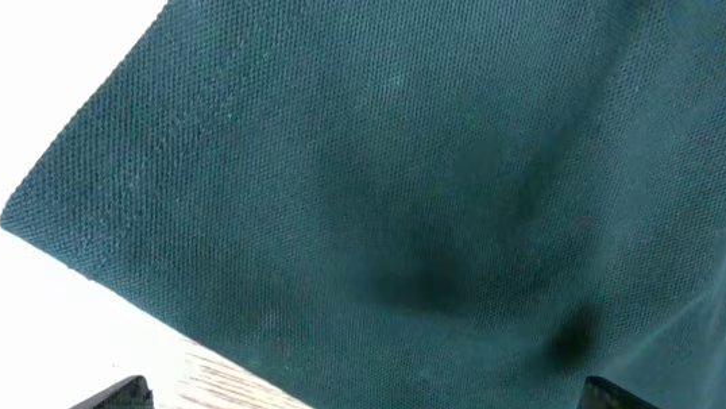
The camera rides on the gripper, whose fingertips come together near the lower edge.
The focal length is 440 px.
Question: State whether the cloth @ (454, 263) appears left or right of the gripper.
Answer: Right, as far as I can tell.

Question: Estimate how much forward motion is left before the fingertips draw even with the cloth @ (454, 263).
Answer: About 1.0 inches, forward only.

